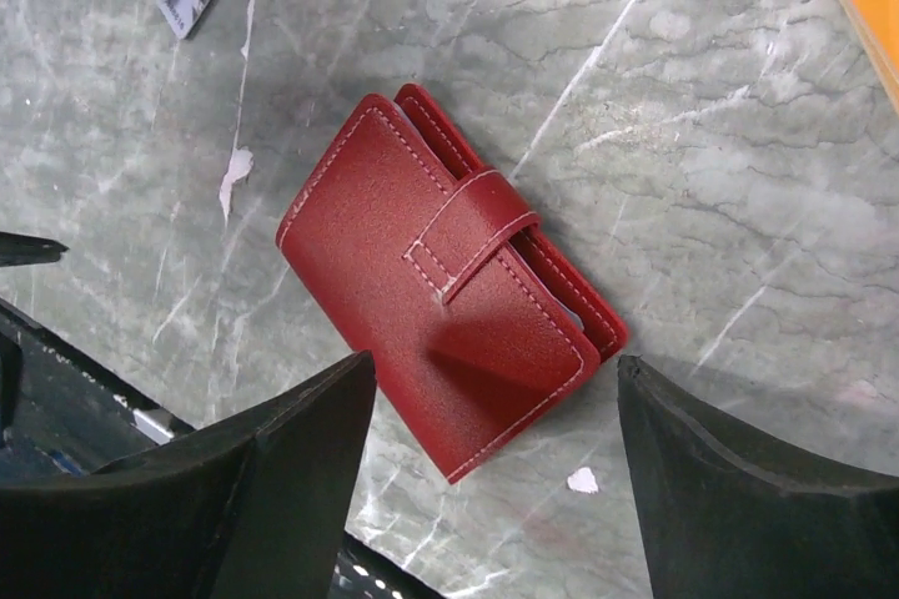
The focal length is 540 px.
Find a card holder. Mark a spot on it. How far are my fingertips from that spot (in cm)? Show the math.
Where the fingertips would meet: at (492, 365), depth ≈ 14.9 cm
Card holder: at (431, 268), depth ≈ 15.5 cm
Ahead = object depth − fingertip depth = 15.5 − 14.9 = 0.6 cm
Right of the fingertips ≈ -1.8 cm
Down from the fingertips ≈ -2.7 cm
Distance = √(ahead² + right² + down²) = √(0.6² + (-1.8)² + (-2.7)²) = 3.3 cm
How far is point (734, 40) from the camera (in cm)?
13.5
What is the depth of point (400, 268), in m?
0.16
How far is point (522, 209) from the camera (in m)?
0.15
